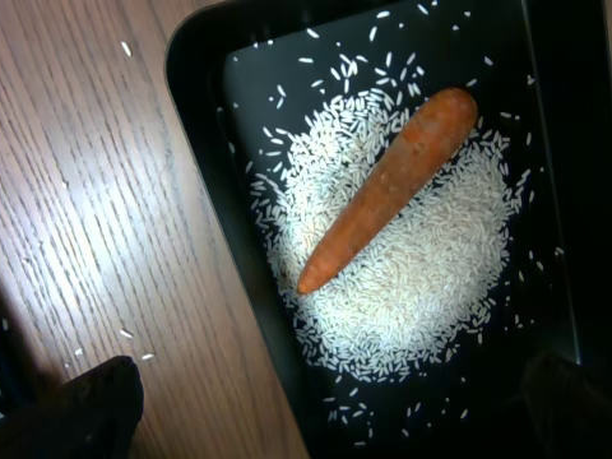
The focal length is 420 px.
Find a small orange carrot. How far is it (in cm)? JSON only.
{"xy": [385, 191], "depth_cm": 20.0}
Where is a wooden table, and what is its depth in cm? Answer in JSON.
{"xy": [47, 191], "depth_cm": 20.9}
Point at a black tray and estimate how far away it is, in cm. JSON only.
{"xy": [564, 255], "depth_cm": 24.6}
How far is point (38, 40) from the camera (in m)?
0.19
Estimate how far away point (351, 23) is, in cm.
20.3
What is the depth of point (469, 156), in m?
0.23
